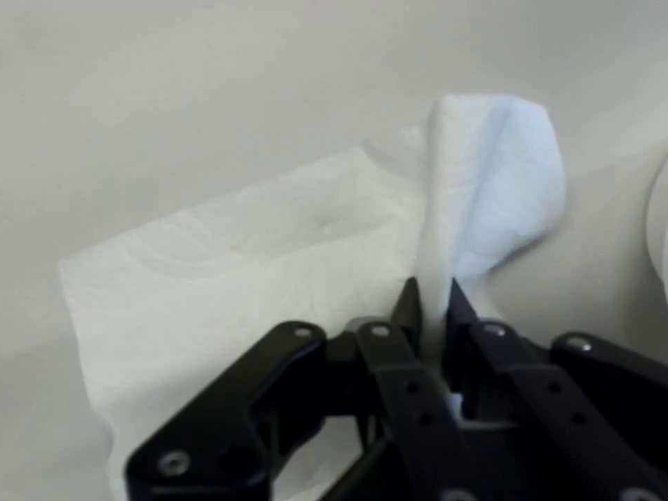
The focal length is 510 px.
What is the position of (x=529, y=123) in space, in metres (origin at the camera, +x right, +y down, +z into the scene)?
(0.064, -0.042, 0.168)

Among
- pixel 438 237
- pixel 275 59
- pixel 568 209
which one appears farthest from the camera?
pixel 568 209

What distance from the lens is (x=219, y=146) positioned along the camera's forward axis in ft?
0.768

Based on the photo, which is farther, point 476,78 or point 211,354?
point 476,78

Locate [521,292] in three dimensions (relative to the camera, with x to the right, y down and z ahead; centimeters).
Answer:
(10.0, 2.2, 27.3)

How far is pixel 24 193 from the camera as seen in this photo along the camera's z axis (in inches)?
9.07

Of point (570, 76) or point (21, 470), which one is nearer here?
point (570, 76)

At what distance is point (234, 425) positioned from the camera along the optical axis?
0.091m

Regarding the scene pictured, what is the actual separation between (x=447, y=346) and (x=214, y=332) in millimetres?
77

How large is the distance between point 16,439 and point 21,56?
190mm

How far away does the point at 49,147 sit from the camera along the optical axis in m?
0.226

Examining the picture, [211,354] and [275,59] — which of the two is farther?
[275,59]

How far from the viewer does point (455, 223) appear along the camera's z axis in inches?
6.27

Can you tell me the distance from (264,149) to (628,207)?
188 mm

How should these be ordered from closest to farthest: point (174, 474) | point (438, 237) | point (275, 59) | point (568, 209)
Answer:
point (174, 474) → point (438, 237) → point (275, 59) → point (568, 209)

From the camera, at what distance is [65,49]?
0.216 m

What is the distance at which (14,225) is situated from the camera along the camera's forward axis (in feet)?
0.767

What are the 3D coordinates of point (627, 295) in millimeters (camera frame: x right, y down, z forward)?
(159, 24, 279)

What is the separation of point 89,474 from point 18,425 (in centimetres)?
4.5

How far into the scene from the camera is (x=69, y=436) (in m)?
0.267

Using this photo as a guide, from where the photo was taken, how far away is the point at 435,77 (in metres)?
0.236

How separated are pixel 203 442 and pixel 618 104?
0.824 feet

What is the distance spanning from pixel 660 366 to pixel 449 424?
0.056 m
